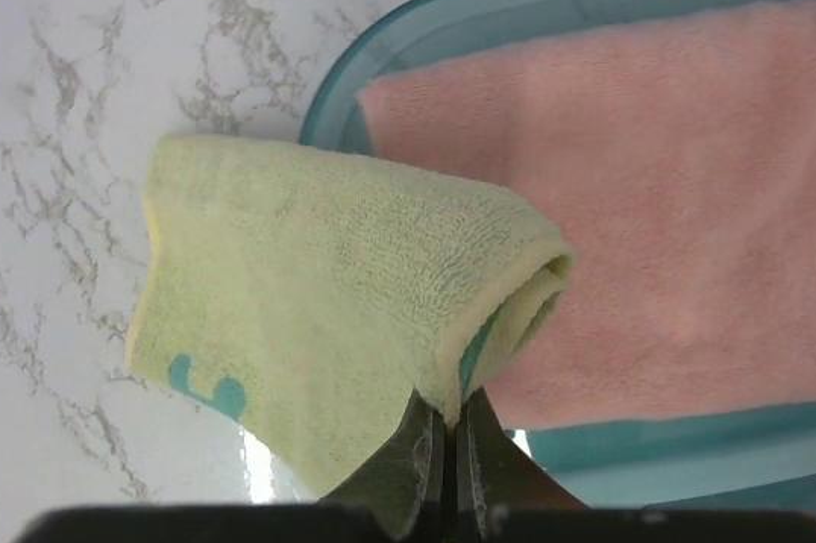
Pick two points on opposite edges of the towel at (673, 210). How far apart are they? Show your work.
True size ≈ 17.0 cm
Edge pixels: (651, 22), (697, 412)
Apparent size = √((697 - 651)² + (412 - 22)²) = 393 px
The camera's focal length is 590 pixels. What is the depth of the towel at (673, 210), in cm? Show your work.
Depth = focal length × true size / apparent size = 590 × 17.0 / 393 = 25.5 cm
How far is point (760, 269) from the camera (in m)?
0.256
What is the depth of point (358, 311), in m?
0.155
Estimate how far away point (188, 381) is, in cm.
26.2
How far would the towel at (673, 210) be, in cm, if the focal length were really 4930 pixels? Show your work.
Depth = focal length × true size / apparent size = 4930 × 17.0 / 393 = 213.3 cm
